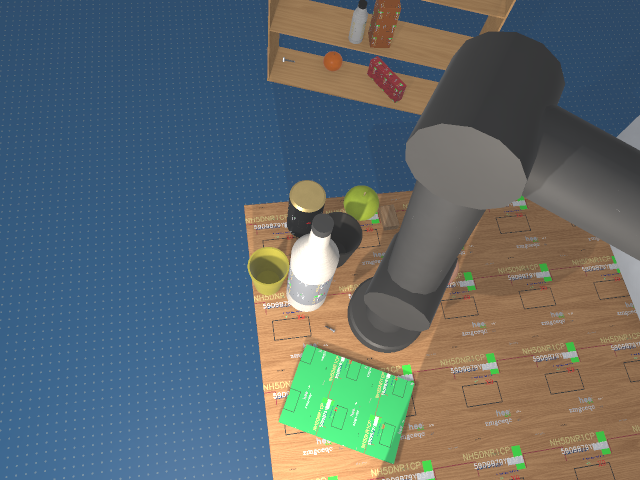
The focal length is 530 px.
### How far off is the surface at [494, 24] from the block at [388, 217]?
1088 millimetres

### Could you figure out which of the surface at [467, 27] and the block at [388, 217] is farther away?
the surface at [467, 27]

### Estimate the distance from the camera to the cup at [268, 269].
1013 millimetres

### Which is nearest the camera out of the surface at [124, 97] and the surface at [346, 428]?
the surface at [346, 428]

